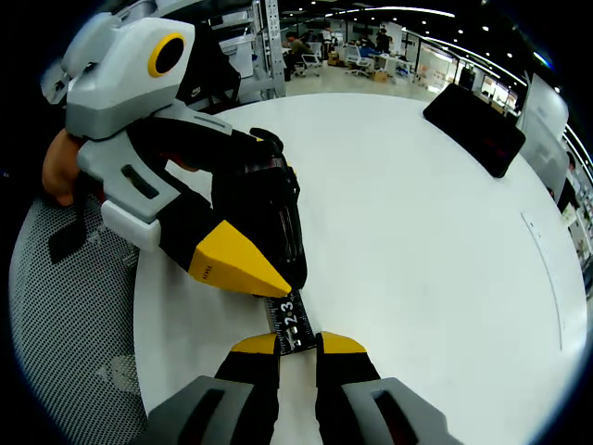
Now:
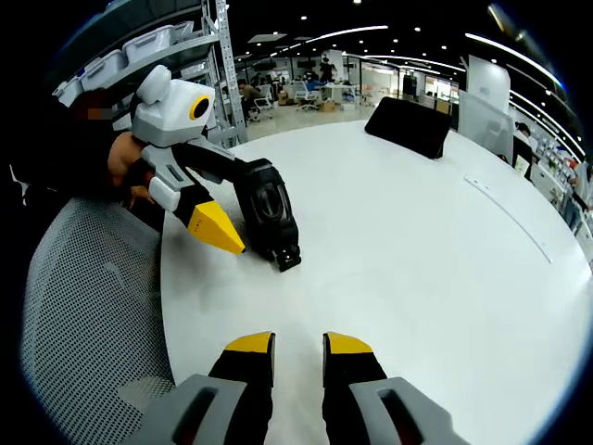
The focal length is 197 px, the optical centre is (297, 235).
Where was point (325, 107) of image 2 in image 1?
[376, 76]
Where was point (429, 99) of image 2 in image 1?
[484, 99]
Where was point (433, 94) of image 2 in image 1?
[488, 94]
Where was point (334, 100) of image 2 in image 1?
[387, 72]
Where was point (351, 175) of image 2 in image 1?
[401, 175]
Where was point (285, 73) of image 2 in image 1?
[339, 35]
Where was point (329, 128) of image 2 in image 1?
[380, 100]
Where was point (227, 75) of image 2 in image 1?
[269, 24]
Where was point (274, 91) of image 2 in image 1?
[325, 50]
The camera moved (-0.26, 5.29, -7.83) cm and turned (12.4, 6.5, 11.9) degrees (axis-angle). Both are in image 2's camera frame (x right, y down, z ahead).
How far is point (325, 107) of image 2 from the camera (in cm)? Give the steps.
Match in image 1: (376, 76)
Lens distortion: too large to triangulate
Depth by eye ≈ 353.0 cm
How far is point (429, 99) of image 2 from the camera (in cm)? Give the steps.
Match in image 1: (484, 99)
Lens distortion: too large to triangulate
Depth by eye ≈ 346.6 cm
